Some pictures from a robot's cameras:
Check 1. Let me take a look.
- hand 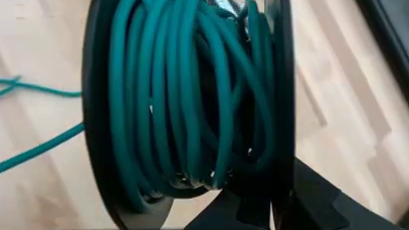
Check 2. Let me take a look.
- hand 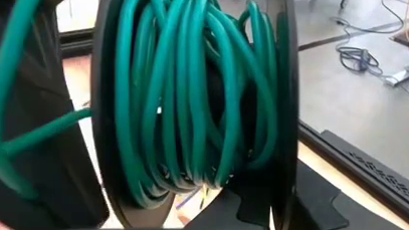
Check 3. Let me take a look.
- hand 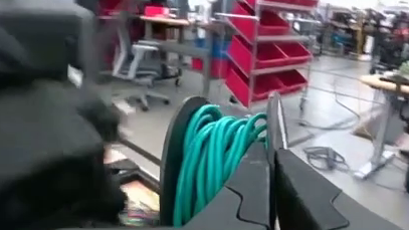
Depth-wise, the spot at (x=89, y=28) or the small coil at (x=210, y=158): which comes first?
I'd say the small coil at (x=210, y=158).
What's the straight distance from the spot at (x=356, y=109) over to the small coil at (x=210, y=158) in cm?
398.3 cm
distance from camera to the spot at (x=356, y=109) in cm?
Close to 367.0 cm.
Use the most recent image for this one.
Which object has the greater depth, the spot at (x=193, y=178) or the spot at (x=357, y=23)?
The spot at (x=357, y=23) is the farther one.
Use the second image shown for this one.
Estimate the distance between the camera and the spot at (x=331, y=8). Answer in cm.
Its depth is about 337.0 cm.
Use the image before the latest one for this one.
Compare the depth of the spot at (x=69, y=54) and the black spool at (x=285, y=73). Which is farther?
The spot at (x=69, y=54).
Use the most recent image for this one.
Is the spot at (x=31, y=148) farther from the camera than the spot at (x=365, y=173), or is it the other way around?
The spot at (x=365, y=173), it's more distant.
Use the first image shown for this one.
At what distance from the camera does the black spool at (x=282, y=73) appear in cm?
Somewhere near 7.5 cm.
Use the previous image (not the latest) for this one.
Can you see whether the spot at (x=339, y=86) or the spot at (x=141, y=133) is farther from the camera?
I'd go with the spot at (x=339, y=86).
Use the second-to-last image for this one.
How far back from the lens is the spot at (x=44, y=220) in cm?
Looks like 8.3 cm.
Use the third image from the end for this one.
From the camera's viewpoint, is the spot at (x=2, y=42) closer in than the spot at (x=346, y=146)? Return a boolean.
true
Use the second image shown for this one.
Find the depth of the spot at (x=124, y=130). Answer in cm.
The depth is 9.0 cm.
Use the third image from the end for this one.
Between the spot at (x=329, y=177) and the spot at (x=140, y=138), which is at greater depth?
The spot at (x=329, y=177) is further.
